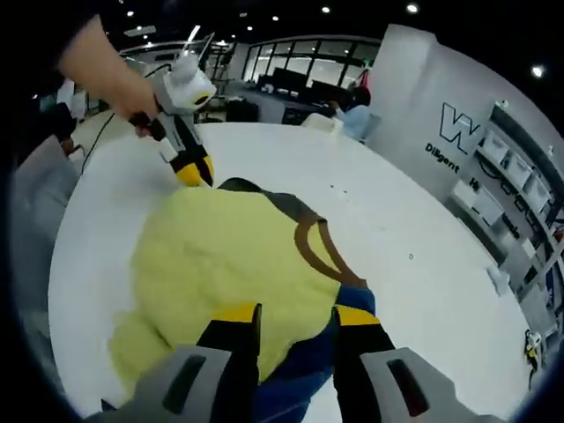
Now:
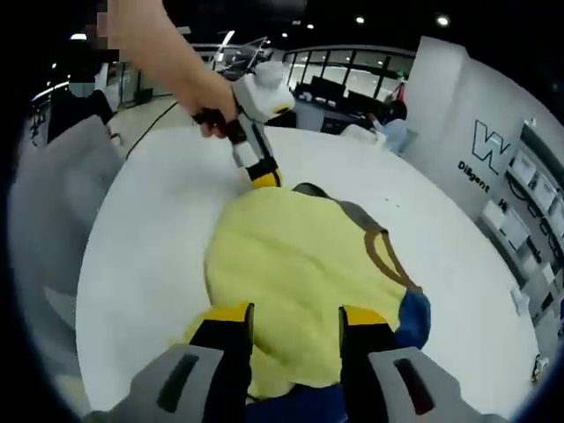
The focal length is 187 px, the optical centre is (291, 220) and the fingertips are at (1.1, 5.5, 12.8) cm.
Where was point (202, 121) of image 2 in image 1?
[136, 124]
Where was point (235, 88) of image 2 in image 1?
[155, 87]
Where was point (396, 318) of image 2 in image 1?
[327, 318]
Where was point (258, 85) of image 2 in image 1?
[174, 81]
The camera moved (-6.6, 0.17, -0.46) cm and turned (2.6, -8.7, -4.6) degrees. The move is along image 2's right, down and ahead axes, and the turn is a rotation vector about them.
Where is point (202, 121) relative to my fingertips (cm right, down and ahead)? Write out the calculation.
Match in image 1: (136, 124)
Lens distortion: too large to triangulate
Depth: about 22.6 cm
Right of the camera: about -13.3 cm
Down from the camera: about -14.7 cm
From the fingertips = (right, down, depth) - fingertips = (-13.3, -14.7, 22.6) - (1.1, 5.5, 12.8) = (-14.4, -20.2, 9.8) cm
Would closing now pinch that exact spot? no
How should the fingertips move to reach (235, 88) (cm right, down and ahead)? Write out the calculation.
Match in image 1: (155, 87)
Lens distortion: too large to triangulate
Depth: about 18.8 cm
Right of the camera: about -7.2 cm
Down from the camera: about -16.9 cm
From the fingertips = (right, down, depth) - fingertips = (-7.2, -16.9, 18.8) - (1.1, 5.5, 12.8) = (-8.3, -22.4, 6.0) cm
Would closing now pinch that exact spot? no
